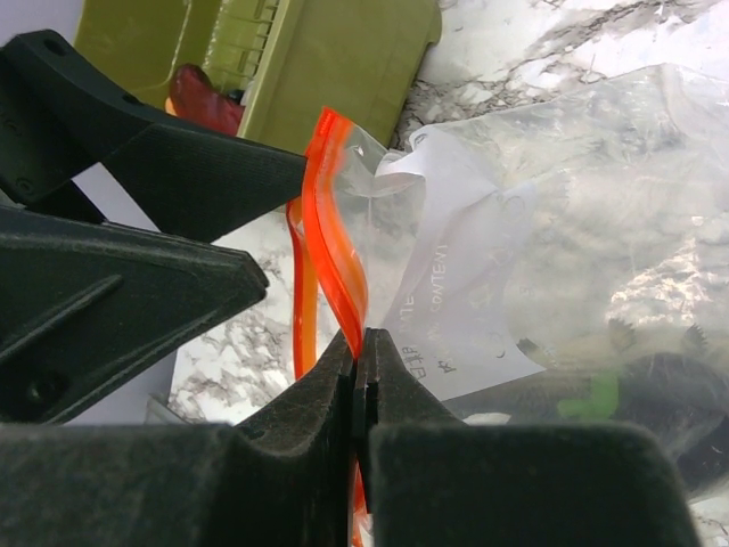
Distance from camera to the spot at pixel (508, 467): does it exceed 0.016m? yes
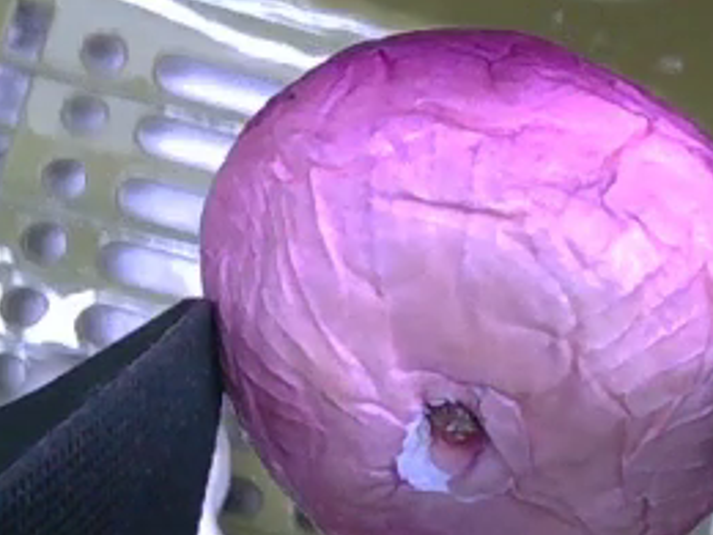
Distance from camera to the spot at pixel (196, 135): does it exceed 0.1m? yes
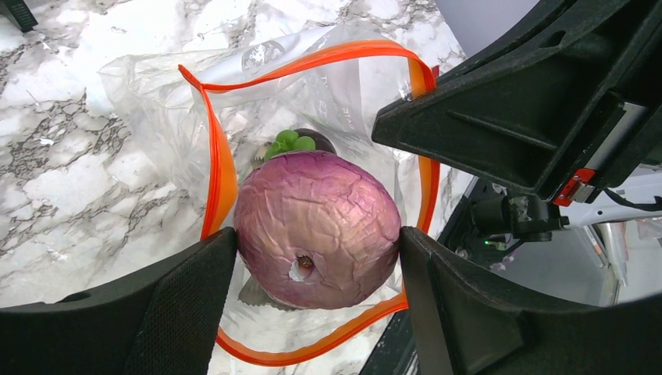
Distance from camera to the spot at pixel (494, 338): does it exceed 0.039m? yes
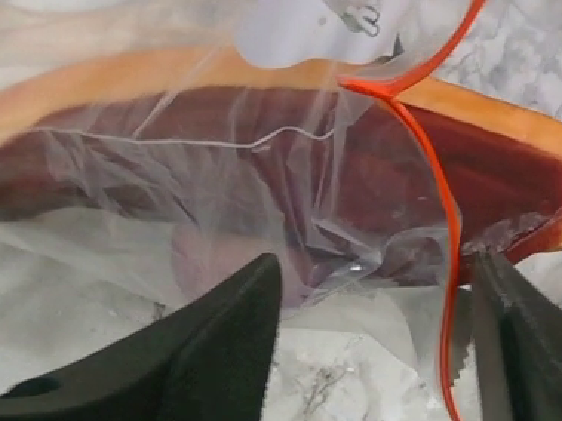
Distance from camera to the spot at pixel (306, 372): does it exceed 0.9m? no
